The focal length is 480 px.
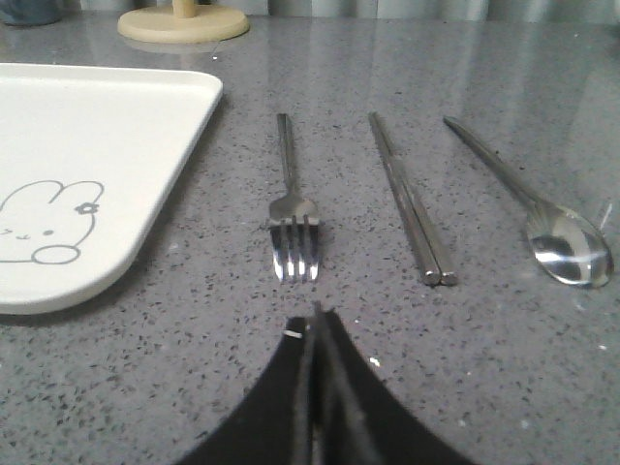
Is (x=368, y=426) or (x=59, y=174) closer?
(x=368, y=426)

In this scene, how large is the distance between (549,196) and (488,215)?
0.045 metres

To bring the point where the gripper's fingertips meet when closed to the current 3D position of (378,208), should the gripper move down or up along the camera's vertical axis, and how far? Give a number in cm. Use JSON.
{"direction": "up", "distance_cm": 3.9}

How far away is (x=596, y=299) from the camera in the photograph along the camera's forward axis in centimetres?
20.3

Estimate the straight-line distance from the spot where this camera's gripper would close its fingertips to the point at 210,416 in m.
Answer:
0.060

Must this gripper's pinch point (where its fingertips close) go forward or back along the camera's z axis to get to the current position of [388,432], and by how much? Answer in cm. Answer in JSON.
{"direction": "back", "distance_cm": 4.9}

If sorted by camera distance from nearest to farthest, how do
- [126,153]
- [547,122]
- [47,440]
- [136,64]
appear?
[47,440] → [126,153] → [547,122] → [136,64]

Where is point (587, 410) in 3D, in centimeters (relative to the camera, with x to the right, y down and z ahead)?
(9.3, 6.3, 16.0)

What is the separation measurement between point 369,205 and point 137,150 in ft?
0.497

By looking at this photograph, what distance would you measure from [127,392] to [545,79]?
431mm

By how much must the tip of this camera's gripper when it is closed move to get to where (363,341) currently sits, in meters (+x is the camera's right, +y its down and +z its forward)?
(0.018, 0.014, 0.065)

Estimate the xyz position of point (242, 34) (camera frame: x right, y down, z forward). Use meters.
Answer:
(-0.073, -0.213, 0.547)

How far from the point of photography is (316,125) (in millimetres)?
344

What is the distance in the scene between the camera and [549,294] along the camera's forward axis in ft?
0.672

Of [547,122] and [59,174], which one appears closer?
[59,174]

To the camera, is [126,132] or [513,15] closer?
[126,132]

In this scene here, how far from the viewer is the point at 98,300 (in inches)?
7.70

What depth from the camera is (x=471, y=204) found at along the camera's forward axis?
0.261m

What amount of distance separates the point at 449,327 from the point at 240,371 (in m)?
0.083

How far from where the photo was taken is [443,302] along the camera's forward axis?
199 millimetres

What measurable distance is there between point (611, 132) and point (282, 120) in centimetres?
23.5

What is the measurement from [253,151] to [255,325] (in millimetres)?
149

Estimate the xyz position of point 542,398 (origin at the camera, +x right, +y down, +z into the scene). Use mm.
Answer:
(80, 60, 163)

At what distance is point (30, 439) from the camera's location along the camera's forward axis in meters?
0.147

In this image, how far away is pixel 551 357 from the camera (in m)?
0.177

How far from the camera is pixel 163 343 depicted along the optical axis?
179 millimetres

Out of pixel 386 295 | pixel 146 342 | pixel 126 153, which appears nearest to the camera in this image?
pixel 146 342
